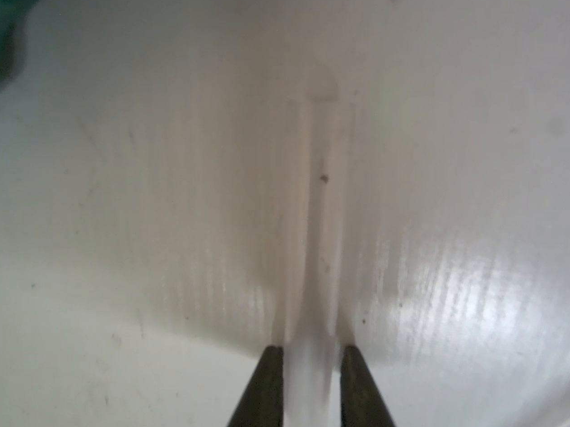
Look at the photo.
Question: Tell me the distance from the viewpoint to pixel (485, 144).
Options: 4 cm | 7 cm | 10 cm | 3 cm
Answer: 7 cm

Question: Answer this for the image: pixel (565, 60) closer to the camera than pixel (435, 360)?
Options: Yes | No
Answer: Yes

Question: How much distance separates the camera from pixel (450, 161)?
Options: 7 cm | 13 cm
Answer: 7 cm

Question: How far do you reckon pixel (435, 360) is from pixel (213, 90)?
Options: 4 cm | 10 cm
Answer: 10 cm

